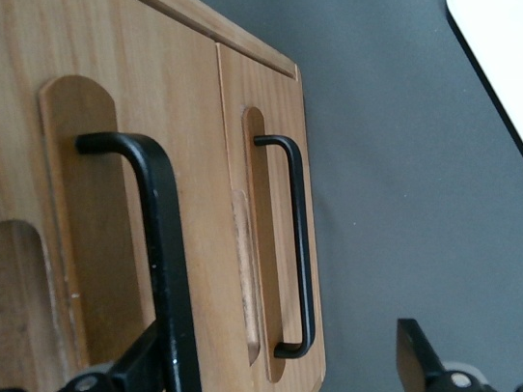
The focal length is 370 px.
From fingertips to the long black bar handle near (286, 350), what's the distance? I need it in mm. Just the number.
145
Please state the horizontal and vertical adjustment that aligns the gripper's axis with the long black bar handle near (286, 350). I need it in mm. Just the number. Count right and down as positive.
(-6, 81)
